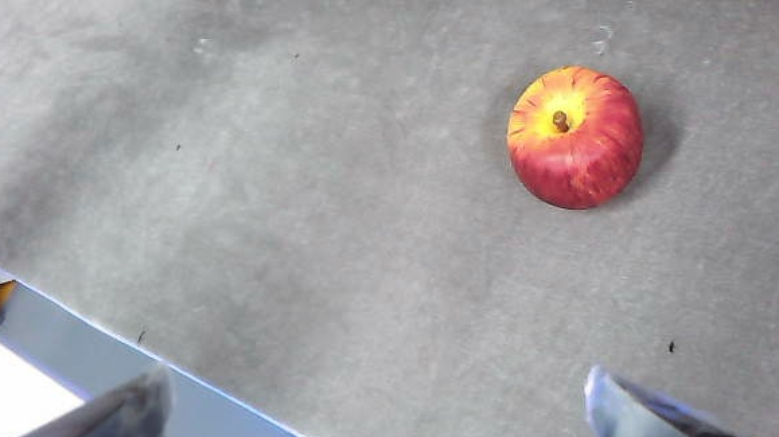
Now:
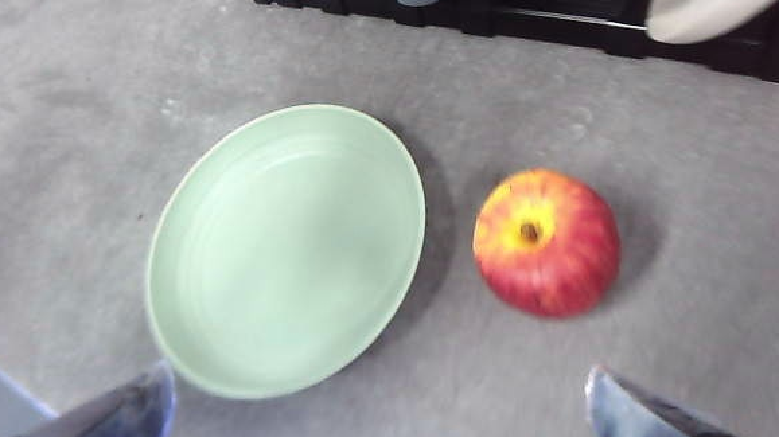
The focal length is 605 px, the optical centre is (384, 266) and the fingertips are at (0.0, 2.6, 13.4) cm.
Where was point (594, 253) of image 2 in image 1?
[622, 135]
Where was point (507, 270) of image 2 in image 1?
[541, 153]
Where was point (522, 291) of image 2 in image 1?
[555, 171]
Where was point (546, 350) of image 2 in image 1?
[572, 240]
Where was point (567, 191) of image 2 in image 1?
[596, 82]
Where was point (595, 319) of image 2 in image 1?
[618, 211]
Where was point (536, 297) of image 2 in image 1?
[567, 176]
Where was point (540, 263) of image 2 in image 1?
[572, 144]
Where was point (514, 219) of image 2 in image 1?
[547, 110]
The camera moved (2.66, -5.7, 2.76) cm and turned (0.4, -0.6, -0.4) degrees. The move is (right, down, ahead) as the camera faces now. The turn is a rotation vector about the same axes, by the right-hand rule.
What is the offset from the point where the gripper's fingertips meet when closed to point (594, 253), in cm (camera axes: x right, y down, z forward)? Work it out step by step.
In image 1: (622, 135)
Lens distortion: small
With the camera's turn undone = (622, 135) rotated by (-0.4, 0.6, 0.4) degrees = (630, 141)
Shift in y = 141 - 253 = -112 px
Pixels from centre = 141 - 266 = -125 px
Depth = (focal length · move down - pixels from centre · move ahead) / shift = (605 · (-5.7) - (-125) · 2.76) / (-112) = (-3448.5 - (-345)) / (-112) = -3103.5 / (-112) = 27.7 cm
Right of the camera = (x - centre x) · depth / focal length = (594 - 384) · 27.7 / 605 = 9.6 cm
Down from the camera = (y - centre y) · depth / focal length = (253 - 266) · 27.7 / 605 = -0.6 cm
Offset = (right, down, depth) - fingertips = (9.6, -0.6, 27.7) - (0.0, 2.6, 13.4) = (9.6, -3.2, 14.3) cm
Between the fingers? no
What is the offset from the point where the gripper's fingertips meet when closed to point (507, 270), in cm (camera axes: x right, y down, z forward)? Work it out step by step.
In image 1: (541, 153)
Lens distortion: small
With the camera's turn undone = (541, 153) rotated by (-0.4, 0.6, 0.4) degrees = (548, 158)
Shift in y = 158 - 270 = -112 px
Pixels from centre = 158 - 266 = -108 px
Depth = (focal length · move down - pixels from centre · move ahead) / shift = (605 · (-5.7) - (-108) · 2.76) / (-112) = (-3448.5 - (-298.08)) / (-112) = -3150.42 / (-112) = 28.1 cm
Right of the camera = (x - centre x) · depth / focal length = (507 - 384) · 28.1 / 605 = 5.7 cm
Down from the camera = (y - centre y) · depth / focal length = (270 - 266) · 28.1 / 605 = 0.2 cm
Offset = (right, down, depth) - fingertips = (5.7, 0.2, 28.1) - (0.0, 2.6, 13.4) = (5.7, -2.4, 14.7) cm
Between the fingers? no
